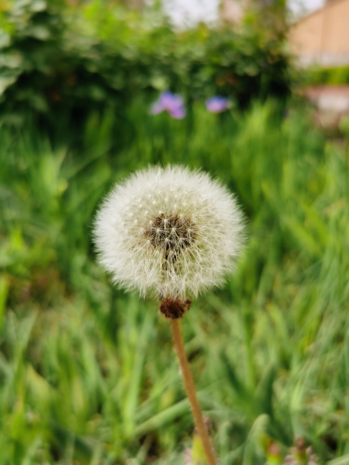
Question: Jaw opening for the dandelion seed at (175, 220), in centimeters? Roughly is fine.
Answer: 5

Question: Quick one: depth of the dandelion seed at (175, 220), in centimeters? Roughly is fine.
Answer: 19

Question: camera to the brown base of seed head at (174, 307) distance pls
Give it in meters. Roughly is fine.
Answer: 0.17

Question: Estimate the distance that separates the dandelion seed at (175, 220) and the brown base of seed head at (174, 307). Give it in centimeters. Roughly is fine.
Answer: 3

